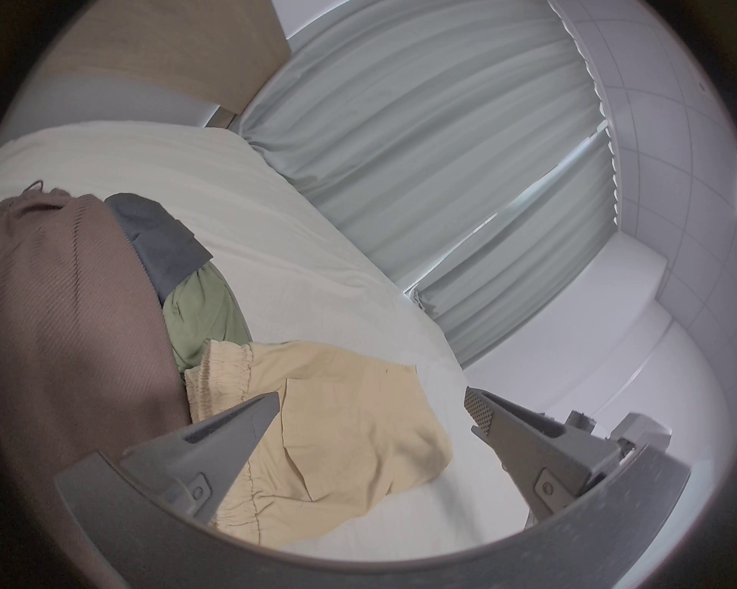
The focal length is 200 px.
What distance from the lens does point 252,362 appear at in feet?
0.446

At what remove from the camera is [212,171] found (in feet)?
1.199

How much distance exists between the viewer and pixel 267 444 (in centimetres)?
13.4

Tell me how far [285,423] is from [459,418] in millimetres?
679

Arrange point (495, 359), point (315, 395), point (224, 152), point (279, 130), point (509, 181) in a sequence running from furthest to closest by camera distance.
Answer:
point (495, 359)
point (509, 181)
point (279, 130)
point (224, 152)
point (315, 395)

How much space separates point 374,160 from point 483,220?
0.792 meters

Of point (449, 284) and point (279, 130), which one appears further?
point (449, 284)

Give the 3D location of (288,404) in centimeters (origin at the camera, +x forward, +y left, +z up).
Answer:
(17.3, 7.9, -10.9)

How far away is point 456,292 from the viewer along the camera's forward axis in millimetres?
1461

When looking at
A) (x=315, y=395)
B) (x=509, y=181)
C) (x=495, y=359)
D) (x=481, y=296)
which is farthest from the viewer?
(x=495, y=359)

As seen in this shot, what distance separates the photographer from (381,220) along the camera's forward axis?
1.109 meters

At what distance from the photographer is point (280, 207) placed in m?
0.586

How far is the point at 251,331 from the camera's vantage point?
0.787ft

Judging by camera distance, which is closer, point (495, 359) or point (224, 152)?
point (224, 152)

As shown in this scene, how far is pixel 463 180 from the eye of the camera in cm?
100.0

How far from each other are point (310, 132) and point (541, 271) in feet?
6.770

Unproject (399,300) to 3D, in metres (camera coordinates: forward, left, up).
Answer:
(1.114, -0.177, -0.030)

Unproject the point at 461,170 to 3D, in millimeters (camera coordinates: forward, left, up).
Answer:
(963, -531, 710)

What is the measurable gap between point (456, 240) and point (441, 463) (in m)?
1.237

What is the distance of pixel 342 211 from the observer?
105.0cm

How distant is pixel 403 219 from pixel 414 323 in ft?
1.982

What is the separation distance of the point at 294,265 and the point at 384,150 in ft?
2.849

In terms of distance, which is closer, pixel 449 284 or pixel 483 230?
pixel 483 230
